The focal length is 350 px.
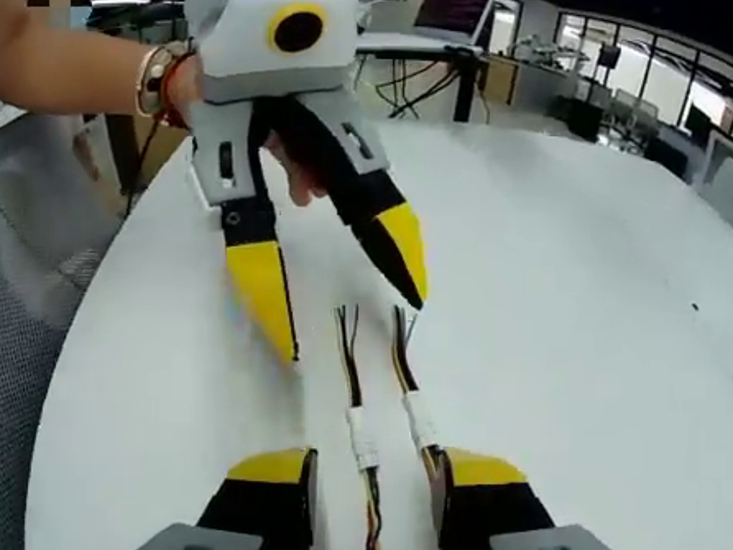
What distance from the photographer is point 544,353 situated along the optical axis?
0.21 m

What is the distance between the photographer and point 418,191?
1.193 ft

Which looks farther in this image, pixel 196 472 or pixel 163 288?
pixel 163 288

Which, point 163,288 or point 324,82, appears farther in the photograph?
point 163,288

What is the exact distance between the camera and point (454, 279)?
0.26m

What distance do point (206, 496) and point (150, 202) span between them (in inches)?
13.01

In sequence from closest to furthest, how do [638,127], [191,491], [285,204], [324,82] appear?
1. [191,491]
2. [324,82]
3. [285,204]
4. [638,127]

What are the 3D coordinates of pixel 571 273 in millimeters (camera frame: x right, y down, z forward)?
(183, -4, 273)

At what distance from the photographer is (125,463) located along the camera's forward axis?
0.13m

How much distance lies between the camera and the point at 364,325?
0.717 ft

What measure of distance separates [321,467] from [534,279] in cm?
21.7

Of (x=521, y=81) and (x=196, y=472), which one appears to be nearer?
(x=196, y=472)

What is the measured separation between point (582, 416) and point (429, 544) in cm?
12.1

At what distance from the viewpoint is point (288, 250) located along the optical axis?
0.28 metres

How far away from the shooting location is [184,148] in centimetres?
46.8

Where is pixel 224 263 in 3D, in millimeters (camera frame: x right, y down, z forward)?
(-112, -10, 258)

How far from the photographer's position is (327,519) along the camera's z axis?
12.8 cm

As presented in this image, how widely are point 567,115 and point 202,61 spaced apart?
4.89 meters

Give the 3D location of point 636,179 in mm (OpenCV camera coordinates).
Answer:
(548, -207, 532)

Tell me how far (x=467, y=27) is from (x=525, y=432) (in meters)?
0.61

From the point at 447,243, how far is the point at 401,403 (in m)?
0.16

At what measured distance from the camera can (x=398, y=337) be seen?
0.21 meters

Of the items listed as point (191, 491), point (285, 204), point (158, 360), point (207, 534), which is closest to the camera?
point (207, 534)
